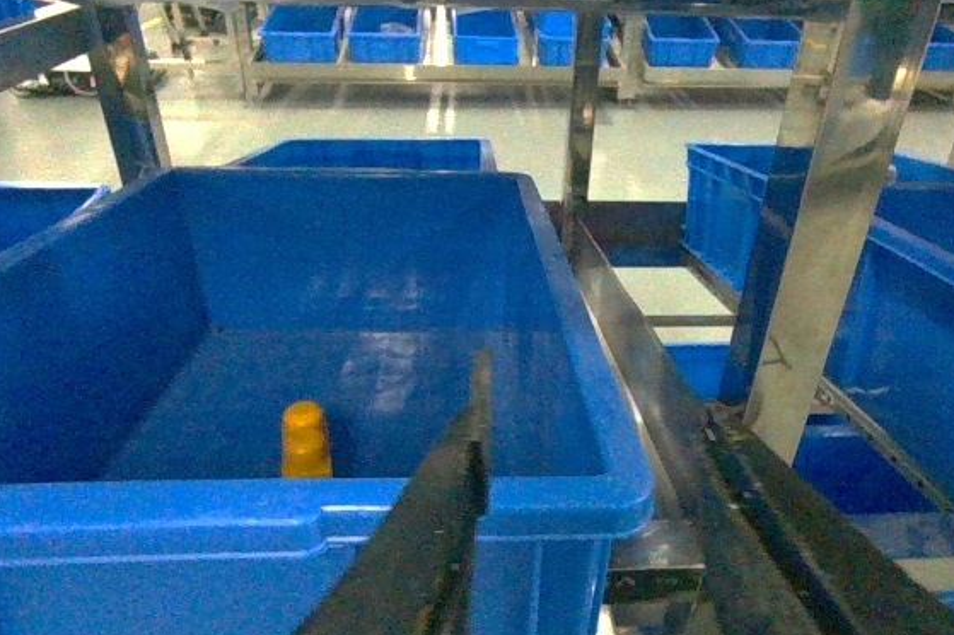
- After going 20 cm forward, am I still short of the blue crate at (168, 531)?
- No
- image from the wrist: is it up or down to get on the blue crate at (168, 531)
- Down
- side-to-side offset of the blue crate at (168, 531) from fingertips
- Left: 12.1 cm
